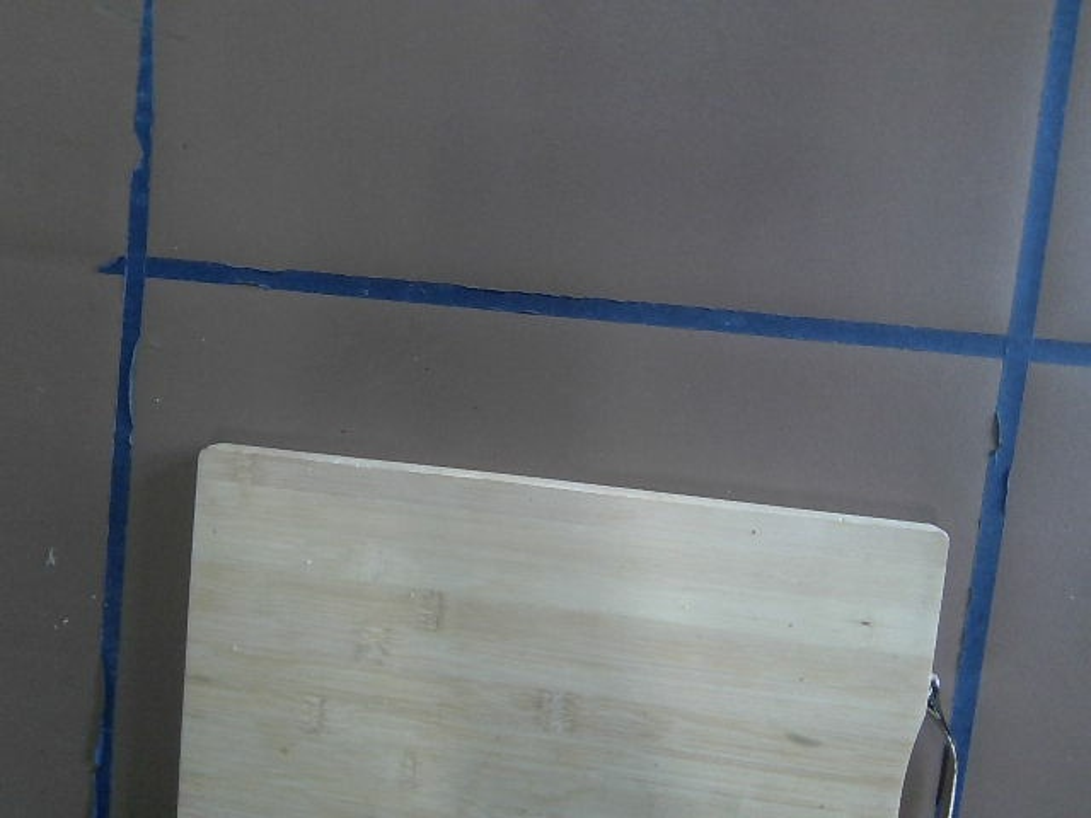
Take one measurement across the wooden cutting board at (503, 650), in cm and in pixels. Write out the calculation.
True size ≈ 33.1 cm
Endpoints: (189, 630), (927, 679)
Size in the image = sqrt((927 - 189)^2 + (679 - 630)^2) = 740 px
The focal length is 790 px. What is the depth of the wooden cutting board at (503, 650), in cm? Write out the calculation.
Distance from the camera = focal length * true size / size in the image = 790 * 33.1 / 740 = 35.3 cm
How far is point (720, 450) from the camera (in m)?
0.353
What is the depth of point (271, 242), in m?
0.369
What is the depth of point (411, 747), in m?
0.360
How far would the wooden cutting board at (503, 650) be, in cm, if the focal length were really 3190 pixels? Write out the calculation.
Distance from the camera = focal length * true size / size in the image = 3190 * 33.1 / 740 = 142.7 cm
